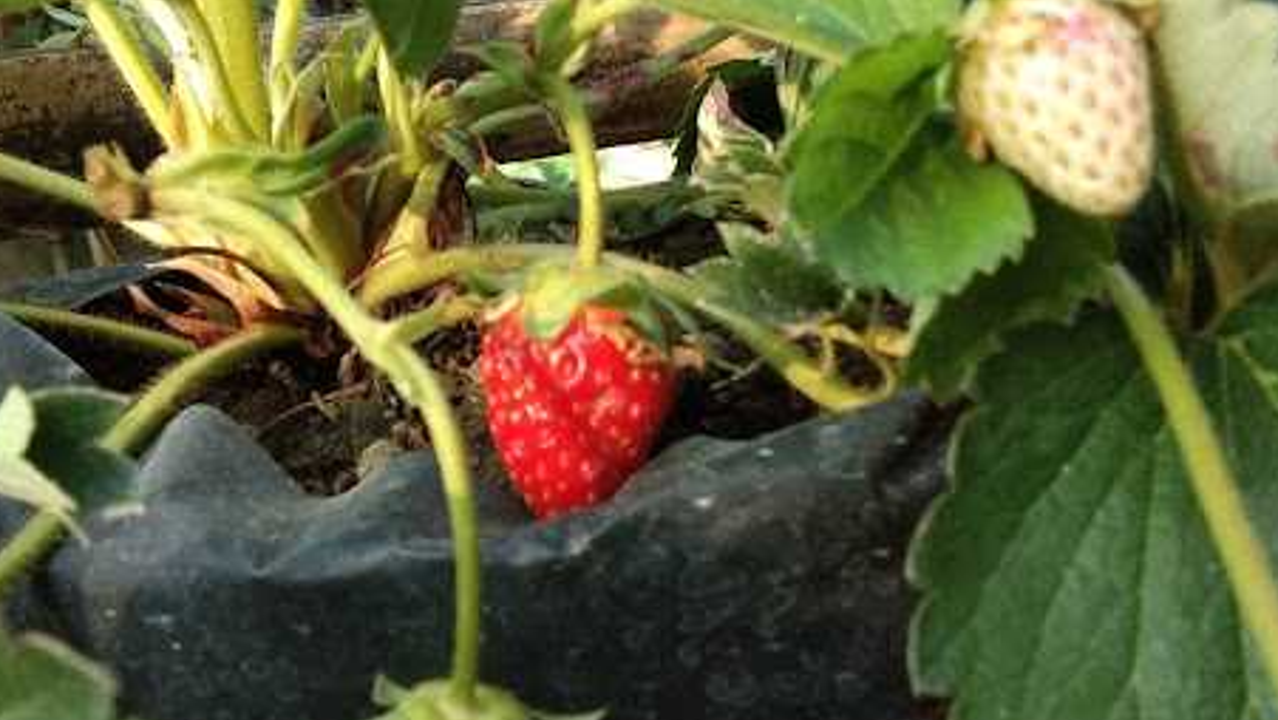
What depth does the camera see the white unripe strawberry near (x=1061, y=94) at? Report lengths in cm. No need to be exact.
30 centimeters

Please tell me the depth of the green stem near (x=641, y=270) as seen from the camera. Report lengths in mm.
379 millimeters

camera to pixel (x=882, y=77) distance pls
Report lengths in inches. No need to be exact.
13 inches

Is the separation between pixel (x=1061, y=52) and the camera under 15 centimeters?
nope

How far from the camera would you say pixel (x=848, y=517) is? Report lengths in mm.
343 millimeters

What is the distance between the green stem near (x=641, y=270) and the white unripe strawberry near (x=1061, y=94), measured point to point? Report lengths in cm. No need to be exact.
9 centimeters

